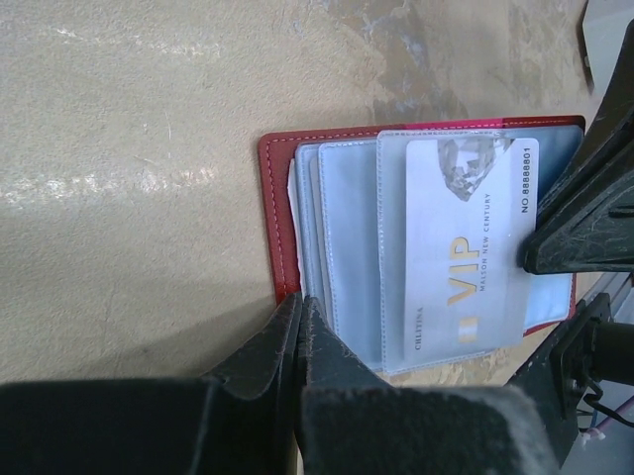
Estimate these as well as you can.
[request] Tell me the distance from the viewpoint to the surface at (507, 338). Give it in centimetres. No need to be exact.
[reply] About 16 cm.
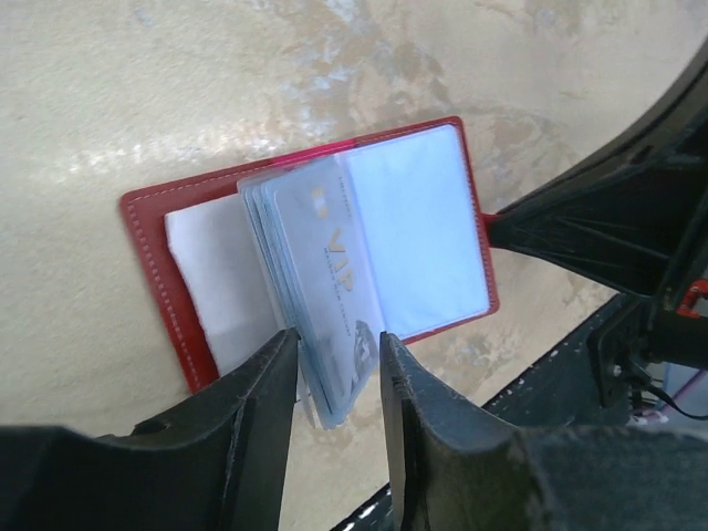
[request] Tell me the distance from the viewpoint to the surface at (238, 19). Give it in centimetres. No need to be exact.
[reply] About 16 cm.
